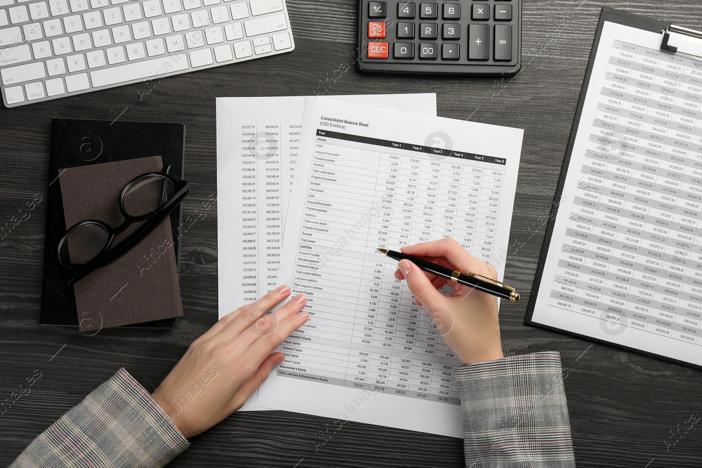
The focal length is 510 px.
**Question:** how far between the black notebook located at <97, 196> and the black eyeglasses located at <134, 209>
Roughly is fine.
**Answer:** 4 cm.

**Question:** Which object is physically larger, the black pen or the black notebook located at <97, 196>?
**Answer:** The black notebook.

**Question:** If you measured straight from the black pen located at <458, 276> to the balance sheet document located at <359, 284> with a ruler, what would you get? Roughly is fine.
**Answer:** 10 cm.

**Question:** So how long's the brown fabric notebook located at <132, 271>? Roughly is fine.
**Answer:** 16 cm.

